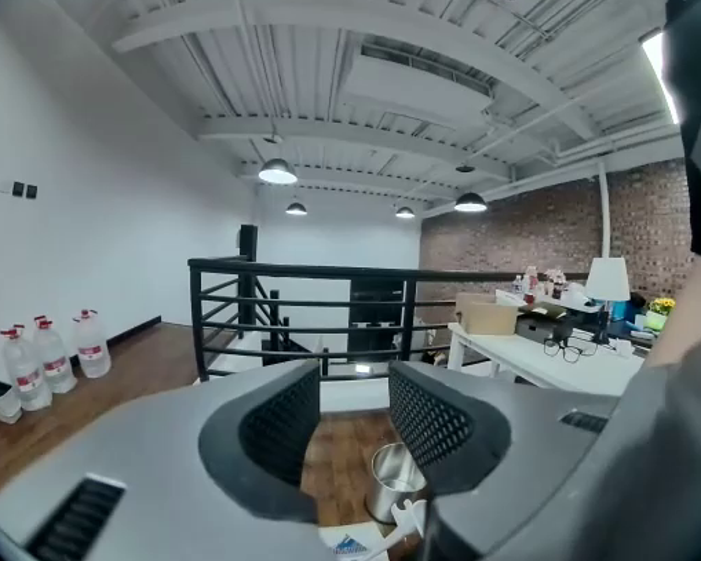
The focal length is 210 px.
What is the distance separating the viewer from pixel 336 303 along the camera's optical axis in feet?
4.383

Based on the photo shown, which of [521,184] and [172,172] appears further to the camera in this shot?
[521,184]

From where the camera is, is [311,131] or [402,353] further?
[311,131]

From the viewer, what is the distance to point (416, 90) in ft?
4.760

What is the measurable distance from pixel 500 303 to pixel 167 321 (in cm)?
362.6

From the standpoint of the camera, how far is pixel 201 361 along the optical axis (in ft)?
3.936

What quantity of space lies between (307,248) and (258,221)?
1.649m

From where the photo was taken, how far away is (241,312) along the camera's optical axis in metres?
2.004

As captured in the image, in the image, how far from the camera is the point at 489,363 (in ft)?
5.169

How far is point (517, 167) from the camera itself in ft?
10.062

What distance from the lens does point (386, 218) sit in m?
6.160

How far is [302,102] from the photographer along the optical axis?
211.2cm

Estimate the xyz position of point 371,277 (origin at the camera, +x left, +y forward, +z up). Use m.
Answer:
(-0.133, 1.334, 0.017)

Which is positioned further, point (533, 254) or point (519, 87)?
point (533, 254)

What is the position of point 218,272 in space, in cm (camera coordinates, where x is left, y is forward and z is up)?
(82.8, 118.4, 3.5)

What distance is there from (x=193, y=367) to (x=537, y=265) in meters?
5.025

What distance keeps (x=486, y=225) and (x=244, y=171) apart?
5.673 m
